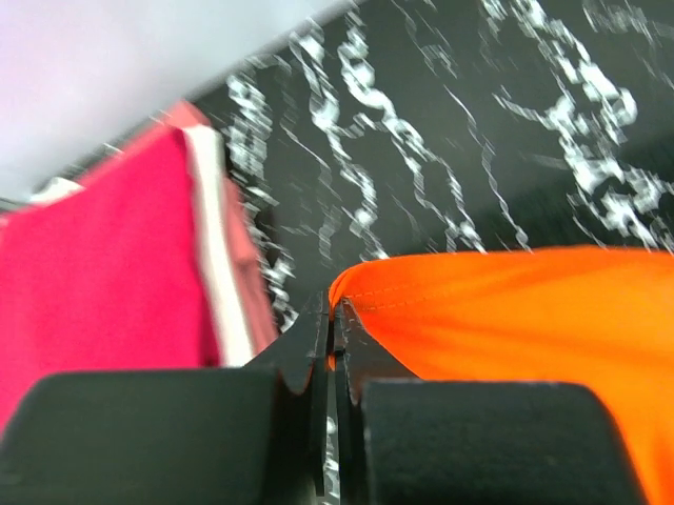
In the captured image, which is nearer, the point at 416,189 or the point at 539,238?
the point at 539,238

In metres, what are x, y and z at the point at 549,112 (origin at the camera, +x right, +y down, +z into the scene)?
(0.154, -0.106, 0.298)

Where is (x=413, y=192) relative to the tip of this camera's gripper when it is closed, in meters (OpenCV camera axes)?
(0.060, -0.069, 0.170)

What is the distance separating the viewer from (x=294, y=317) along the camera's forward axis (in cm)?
33.1

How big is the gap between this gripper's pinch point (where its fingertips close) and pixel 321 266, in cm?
18.3

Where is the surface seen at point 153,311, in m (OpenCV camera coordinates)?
(-0.128, 0.039, 0.283)

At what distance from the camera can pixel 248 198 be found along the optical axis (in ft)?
1.202

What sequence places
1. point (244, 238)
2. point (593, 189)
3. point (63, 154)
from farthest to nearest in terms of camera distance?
1. point (63, 154)
2. point (244, 238)
3. point (593, 189)

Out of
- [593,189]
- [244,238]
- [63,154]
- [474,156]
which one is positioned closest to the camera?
[593,189]

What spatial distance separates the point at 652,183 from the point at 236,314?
0.299 m

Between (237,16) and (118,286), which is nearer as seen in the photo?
(118,286)

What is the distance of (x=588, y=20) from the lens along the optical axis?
30.1cm

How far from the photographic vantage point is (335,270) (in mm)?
327

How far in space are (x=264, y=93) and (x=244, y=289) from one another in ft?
0.621

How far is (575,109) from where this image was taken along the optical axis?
0.292 m

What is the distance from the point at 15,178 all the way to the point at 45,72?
0.156 meters

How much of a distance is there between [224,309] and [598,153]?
287 millimetres

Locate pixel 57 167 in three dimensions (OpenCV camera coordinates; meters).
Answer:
(-0.303, -0.095, 0.437)

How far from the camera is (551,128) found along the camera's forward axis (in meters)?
0.295

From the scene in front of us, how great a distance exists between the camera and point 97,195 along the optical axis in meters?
0.328

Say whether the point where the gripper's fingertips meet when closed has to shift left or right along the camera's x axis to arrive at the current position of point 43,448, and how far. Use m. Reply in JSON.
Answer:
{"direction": "left", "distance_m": 0.021}

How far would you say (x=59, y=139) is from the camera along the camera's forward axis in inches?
15.88

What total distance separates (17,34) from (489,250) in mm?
380

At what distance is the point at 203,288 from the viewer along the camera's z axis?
0.293 metres

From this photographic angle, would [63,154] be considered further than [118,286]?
Yes

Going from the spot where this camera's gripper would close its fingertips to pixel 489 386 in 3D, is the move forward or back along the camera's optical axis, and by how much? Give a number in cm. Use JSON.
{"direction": "back", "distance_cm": 11.5}

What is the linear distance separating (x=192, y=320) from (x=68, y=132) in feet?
0.866
